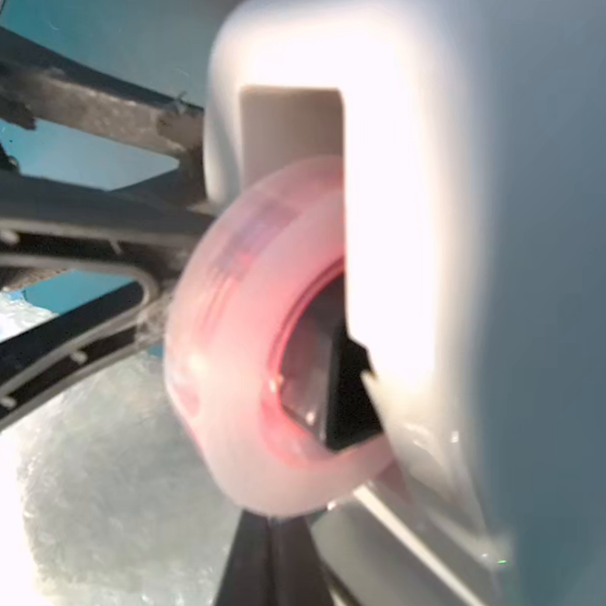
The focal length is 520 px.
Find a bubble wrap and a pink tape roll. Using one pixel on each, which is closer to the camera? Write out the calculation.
Bubble wrap: at (100, 513), depth ≈ 17.3 cm
Pink tape roll: at (271, 250), depth ≈ 6.1 cm
Compare the depths: 6.1 < 17.3
Answer: pink tape roll
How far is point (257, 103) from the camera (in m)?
0.07
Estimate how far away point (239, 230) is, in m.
0.06
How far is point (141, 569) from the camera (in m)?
0.16
